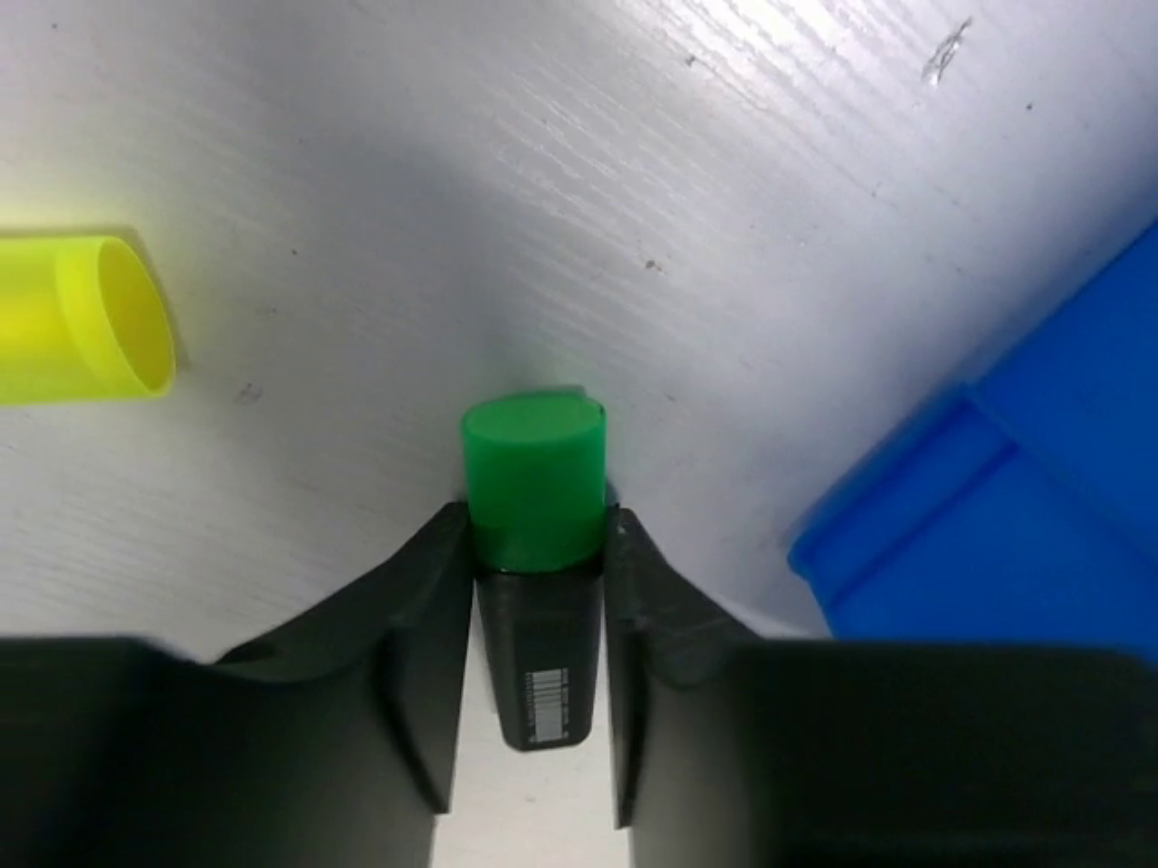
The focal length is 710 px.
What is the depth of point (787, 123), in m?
0.109
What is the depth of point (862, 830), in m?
0.029
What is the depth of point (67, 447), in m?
0.132
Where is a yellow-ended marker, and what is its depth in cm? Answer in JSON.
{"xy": [82, 317], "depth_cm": 10.2}
